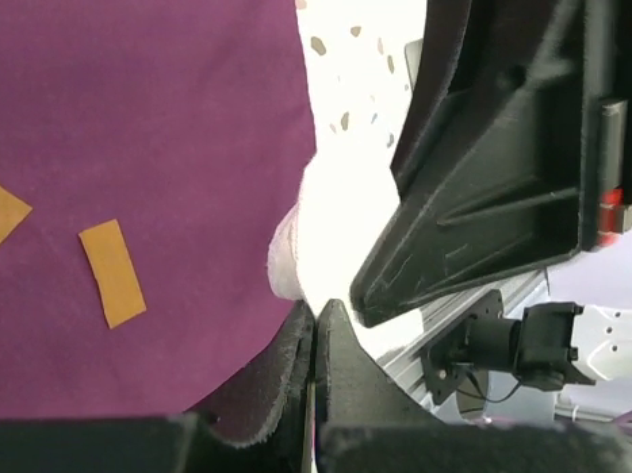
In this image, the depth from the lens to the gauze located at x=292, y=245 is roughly 0.138 m.
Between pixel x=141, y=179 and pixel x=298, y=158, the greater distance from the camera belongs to pixel x=298, y=158.
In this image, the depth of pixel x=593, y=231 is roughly 0.166 m.
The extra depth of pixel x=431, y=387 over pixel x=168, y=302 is 0.223 m.
